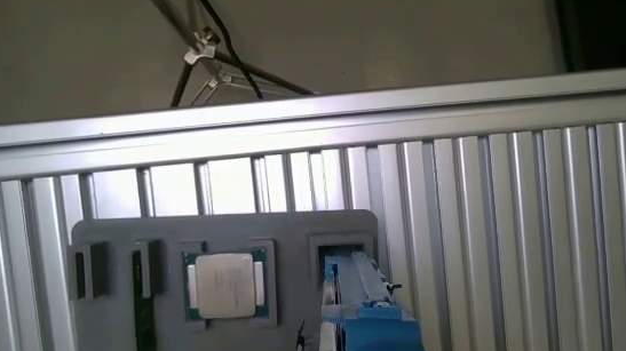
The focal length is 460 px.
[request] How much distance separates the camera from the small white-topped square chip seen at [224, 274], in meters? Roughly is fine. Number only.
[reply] 0.30
